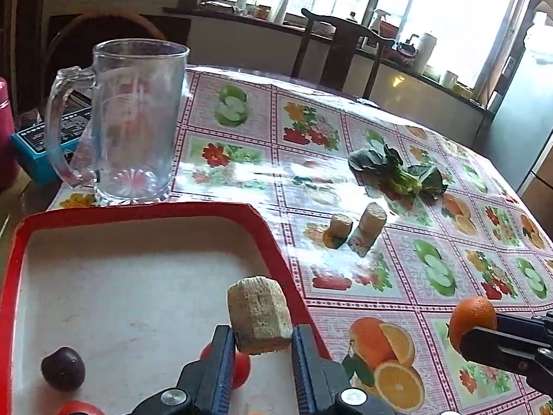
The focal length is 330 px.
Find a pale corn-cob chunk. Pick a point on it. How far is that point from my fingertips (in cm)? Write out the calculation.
Where the fingertips would meet: pixel (261, 335), depth ≈ 13.1 cm
Pale corn-cob chunk: pixel (258, 314), depth ≈ 12.4 cm
Ahead = object depth - fingertip depth = 12.4 - 13.1 = -0.7 cm
Right of the fingertips ≈ -0.1 cm
Down from the fingertips ≈ -1.0 cm
Total distance = √(ahead² + right² + down²) = √((-0.7)² + (-0.1)² + (-1.0)²) = 1.2 cm
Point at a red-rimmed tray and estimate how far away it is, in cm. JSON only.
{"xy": [14, 306], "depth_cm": 17.4}
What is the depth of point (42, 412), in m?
0.146
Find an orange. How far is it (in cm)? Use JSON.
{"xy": [472, 314], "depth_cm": 14.9}
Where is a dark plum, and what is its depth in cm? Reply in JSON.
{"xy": [63, 368], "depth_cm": 15.4}
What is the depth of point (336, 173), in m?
0.429
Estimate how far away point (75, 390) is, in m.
0.164
